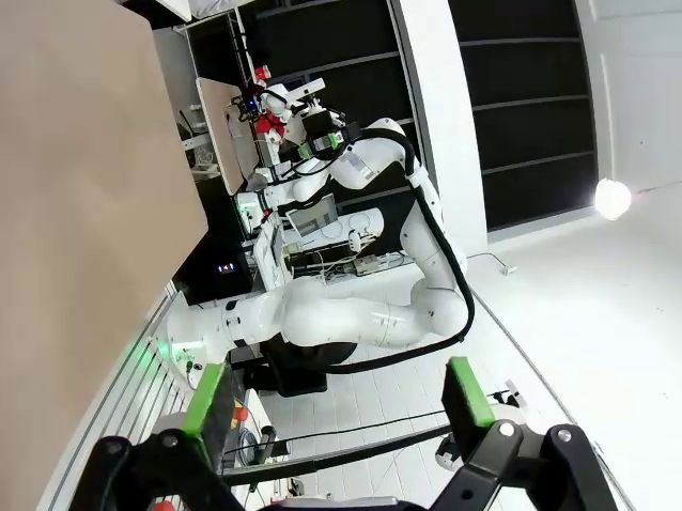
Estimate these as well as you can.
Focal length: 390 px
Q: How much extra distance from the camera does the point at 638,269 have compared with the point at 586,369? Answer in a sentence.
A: I'd say 0.87 metres.
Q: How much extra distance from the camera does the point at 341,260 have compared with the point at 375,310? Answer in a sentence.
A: I'd say 4.03 metres.
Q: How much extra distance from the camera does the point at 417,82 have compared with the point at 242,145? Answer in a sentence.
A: I'd say 1.97 metres.
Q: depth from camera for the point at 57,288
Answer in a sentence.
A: That's 0.36 metres.
